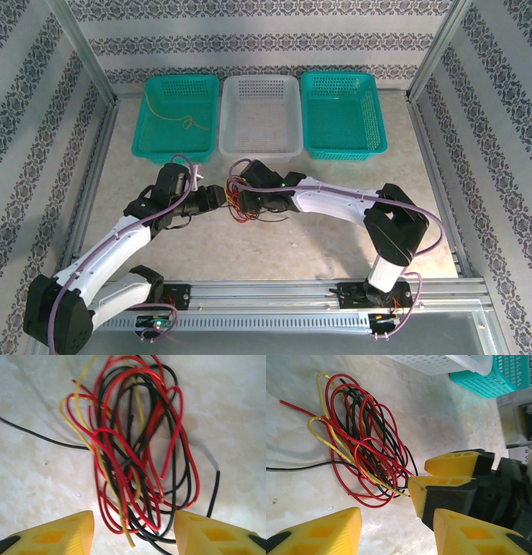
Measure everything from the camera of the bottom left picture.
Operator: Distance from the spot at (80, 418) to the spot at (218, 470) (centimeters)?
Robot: 15 cm
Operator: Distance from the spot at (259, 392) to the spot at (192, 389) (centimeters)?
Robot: 5 cm
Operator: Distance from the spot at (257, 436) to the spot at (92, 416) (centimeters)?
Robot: 16 cm
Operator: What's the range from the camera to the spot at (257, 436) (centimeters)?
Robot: 14 cm
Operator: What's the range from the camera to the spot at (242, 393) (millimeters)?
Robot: 138 mm
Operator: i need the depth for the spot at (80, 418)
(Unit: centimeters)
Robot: 18 cm
